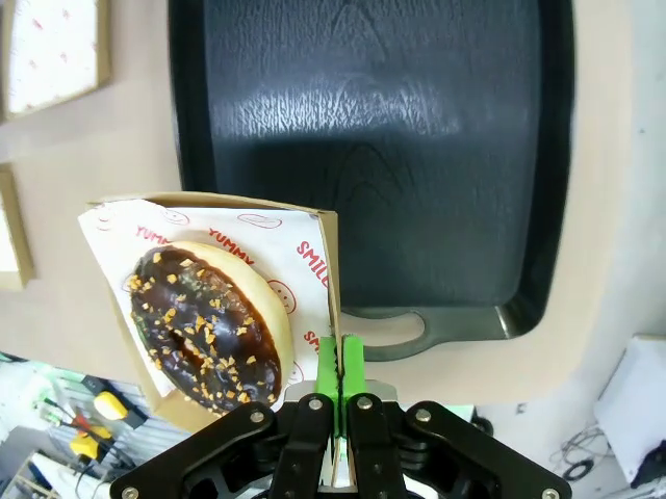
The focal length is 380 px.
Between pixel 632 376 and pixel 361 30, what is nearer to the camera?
pixel 361 30

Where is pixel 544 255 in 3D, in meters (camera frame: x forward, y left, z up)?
(0.270, -0.168, 0.003)

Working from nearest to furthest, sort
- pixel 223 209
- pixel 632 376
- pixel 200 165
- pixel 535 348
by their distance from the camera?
pixel 223 209, pixel 200 165, pixel 535 348, pixel 632 376

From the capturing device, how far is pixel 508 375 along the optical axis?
34.9 centimetres

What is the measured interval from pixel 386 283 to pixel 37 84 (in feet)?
1.275

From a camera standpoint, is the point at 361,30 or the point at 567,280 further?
the point at 567,280

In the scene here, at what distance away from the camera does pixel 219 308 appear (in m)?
0.139

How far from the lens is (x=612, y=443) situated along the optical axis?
1.244 m

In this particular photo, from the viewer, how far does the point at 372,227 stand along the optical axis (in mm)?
291

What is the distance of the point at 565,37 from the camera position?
19.9cm

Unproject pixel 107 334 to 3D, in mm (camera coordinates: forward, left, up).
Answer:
(376, 261, -87)

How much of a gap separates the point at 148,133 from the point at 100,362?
0.971ft

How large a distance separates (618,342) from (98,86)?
1.853 metres

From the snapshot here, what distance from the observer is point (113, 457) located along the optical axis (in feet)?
2.286

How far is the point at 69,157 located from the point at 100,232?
8.46 inches

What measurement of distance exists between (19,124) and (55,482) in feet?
3.625

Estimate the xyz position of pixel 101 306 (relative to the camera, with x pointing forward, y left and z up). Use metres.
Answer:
(0.359, 0.255, -0.052)

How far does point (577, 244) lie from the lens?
0.938ft

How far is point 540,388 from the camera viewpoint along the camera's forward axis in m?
0.355

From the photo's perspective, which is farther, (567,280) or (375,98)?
(567,280)

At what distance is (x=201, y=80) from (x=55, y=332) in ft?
1.222

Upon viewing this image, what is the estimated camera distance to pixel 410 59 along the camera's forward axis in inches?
9.31

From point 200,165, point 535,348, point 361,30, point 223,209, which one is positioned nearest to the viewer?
point 223,209
